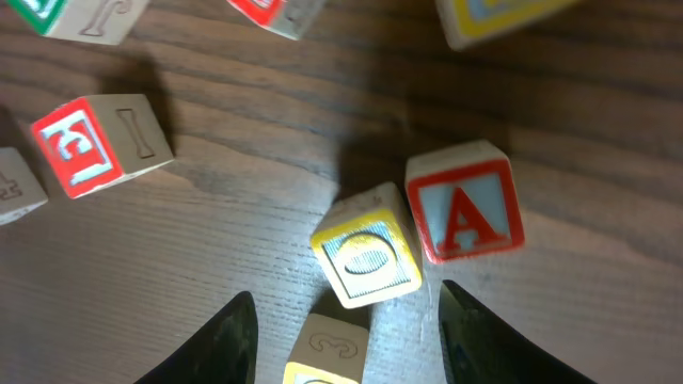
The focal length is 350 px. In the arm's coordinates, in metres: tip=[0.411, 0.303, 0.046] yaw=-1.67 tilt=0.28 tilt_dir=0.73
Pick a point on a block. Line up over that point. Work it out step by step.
Block: pixel (100, 139)
Where the gripper would land: (350, 281)
Gap right in the image ~ -0.089 m
Gap up in the image ~ 0.044 m
Image right, in the arm's axes = (cos(yaw), sin(yaw)) = (cos(-1.67), sin(-1.67)) = (-0.099, -0.995)
Image up, in the arm's axes = (-sin(yaw), cos(yaw)) = (0.995, -0.099)
Move = gap right * image right + gap up * image up = -0.089 * (-0.099, -0.995) + 0.044 * (0.995, -0.099) = (0.053, 0.084) m
New position = tip + move = (0.411, 0.303) + (0.053, 0.084) = (0.464, 0.387) m
Length of the move = sqrt(0.053**2 + 0.084**2) = 0.099 m
Lined up to begin with (within 0.02 m)? 0.099 >= 0.02, so no
